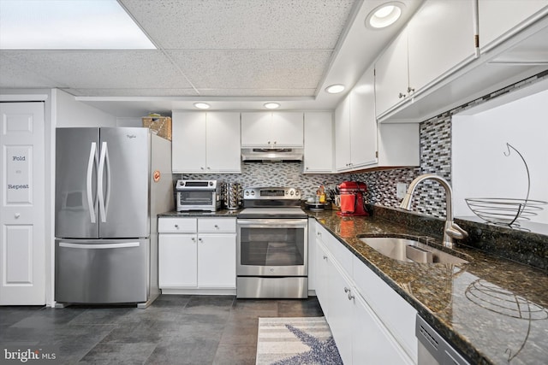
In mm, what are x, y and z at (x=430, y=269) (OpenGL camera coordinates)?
(590, -330, -931)

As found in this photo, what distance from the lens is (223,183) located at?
10.5 ft

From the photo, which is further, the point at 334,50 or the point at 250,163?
the point at 250,163

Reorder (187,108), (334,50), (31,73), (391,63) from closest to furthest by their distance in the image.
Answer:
1. (391,63)
2. (334,50)
3. (31,73)
4. (187,108)

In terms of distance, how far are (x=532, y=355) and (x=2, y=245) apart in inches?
148

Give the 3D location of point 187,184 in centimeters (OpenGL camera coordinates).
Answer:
(-98, -2, -282)

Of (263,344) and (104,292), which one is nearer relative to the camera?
(263,344)

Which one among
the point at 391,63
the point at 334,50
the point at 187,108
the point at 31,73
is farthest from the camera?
the point at 187,108

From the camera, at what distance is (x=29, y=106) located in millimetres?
2469

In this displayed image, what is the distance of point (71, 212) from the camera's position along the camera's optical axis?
93.7 inches

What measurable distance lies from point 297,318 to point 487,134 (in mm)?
1932

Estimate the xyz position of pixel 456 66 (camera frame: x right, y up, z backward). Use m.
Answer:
(0.72, 0.46, -0.98)

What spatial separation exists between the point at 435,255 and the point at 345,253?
0.46m

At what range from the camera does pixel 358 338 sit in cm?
117

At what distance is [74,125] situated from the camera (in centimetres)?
268

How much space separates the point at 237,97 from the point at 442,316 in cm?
258

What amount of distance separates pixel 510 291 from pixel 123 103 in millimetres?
3429

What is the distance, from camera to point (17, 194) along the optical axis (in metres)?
2.45

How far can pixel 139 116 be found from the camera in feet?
10.8

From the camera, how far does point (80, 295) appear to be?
238 centimetres

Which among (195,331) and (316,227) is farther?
(316,227)

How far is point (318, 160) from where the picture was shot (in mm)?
2992

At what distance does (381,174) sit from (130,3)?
2.38 metres
